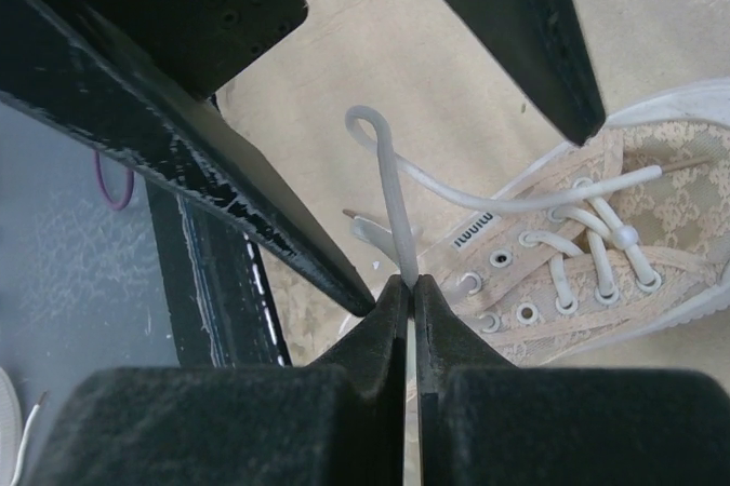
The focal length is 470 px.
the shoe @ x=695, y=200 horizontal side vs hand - right
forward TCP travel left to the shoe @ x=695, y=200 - 44 mm
